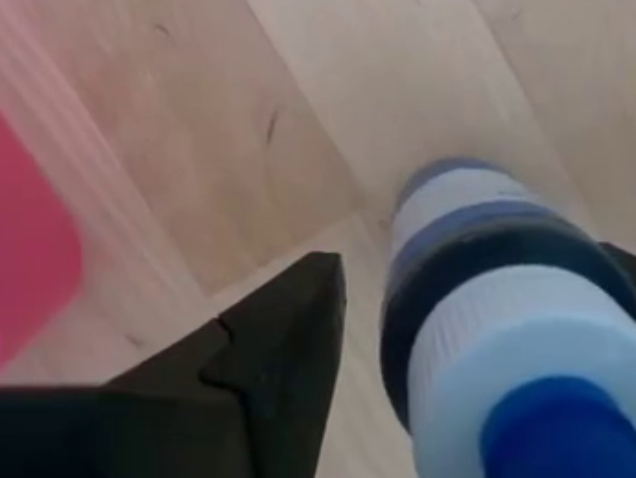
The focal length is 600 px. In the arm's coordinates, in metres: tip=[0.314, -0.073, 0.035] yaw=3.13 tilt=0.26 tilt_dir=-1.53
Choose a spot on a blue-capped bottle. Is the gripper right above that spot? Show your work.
Blue-capped bottle: pixel (526, 346)
Where the gripper would land: (465, 264)
Error right in the picture ≈ 0.001 m
Error up in the picture ≈ 0.007 m, ignoring height (the point only appears below the landing spot because of the viewpoint)
Picture right, in the arm's axes = (cos(yaw), sin(yaw)) = (cos(3.13), sin(3.13)) = (-1.000, 0.012)
Picture up, in the arm's axes = (-sin(yaw), cos(yaw)) = (-0.012, -1.000)
Move = error right × picture right + error up × picture up = 0.001 × (-1.000, 0.012) + 0.007 × (-0.012, -1.000) = (-0.001, -0.007) m
New position = tip + move = (0.314, -0.073) + (-0.001, -0.007) = (0.313, -0.080) m
Distance to move = √((-0.001)² + (-0.007)²) = 0.007 m
Lined up (within 0.02 m)? 0.007 < 0.02, so yes
